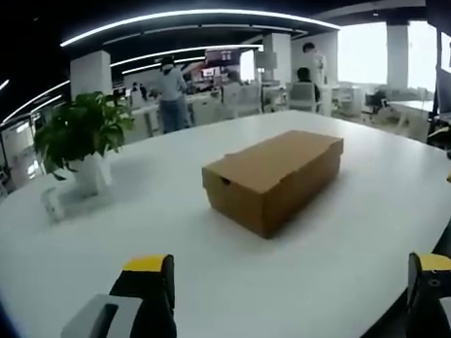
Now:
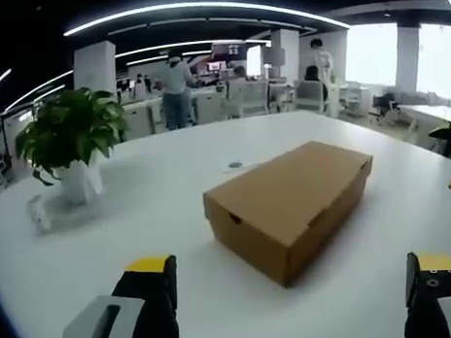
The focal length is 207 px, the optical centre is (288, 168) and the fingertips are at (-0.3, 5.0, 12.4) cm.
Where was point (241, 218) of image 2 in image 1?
[230, 180]
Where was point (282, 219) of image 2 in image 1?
[261, 178]
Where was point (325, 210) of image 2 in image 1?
[294, 172]
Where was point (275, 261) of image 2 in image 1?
[255, 213]
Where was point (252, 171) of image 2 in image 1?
[241, 151]
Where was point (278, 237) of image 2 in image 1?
[255, 188]
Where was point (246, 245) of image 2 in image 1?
[234, 205]
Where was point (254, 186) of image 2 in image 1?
[242, 161]
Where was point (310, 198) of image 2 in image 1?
[285, 165]
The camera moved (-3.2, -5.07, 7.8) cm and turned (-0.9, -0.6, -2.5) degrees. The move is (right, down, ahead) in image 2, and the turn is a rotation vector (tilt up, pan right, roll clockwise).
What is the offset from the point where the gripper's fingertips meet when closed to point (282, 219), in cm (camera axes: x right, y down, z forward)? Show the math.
Match in image 1: (261, 178)
Lens distortion: small
Corrected for the turn = (261, 178) rotated by (0.9, 0.6, 2.5) degrees = (263, 174)
Parallax in y = 174 - 219 = -45 px
Pixels from centre = 174 - 168 = 6 px
Depth = (focal length × move down - pixels from centre × move ahead) / parallax = (207 × (-5.07) - 6 × 7.8) / (-45) = (-1049.49 - 46.8) / (-45) = -1096.29 / (-45) = 24.4 cm
Right of the camera ≈ -0.8 cm
Down from the camera ≈ 6.2 cm
Offset = (right, down, depth) - fingertips = (-0.8, 6.2, 24.4) - (-0.3, 5.0, 12.4) = (-0.5, 1.2, 12.0) cm
Would closing now pinch that exact spot? no
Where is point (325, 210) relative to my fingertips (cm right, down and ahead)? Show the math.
Match in image 1: (294, 172)
Lens distortion: small
Corrected for the turn = (294, 172) rotated by (0.9, 0.6, 2.5) degrees = (296, 169)
Parallax in y = 169 - 210 = -41 px
Pixels from centre = 169 - 168 = 1 px
Depth = (focal length × move down - pixels from centre × move ahead) / parallax = (207 × (-5.07) - 1 × 7.8) / (-41) = (-1049.49 - 7.8) / (-41) = -1057.29 / (-41) = 25.8 cm
Right of the camera = (x - centre x) × depth / focal length = (325 - 288) × 25.8 / 207 = 4.6 cm
Down from the camera = (y - centre y) × depth / focal length = (210 - 168) × 25.8 / 207 = 5.2 cm
Offset = (right, down, depth) - fingertips = (4.6, 5.2, 25.8) - (-0.3, 5.0, 12.4) = (4.9, 0.2, 13.4) cm
Would closing now pinch that exact spot? no
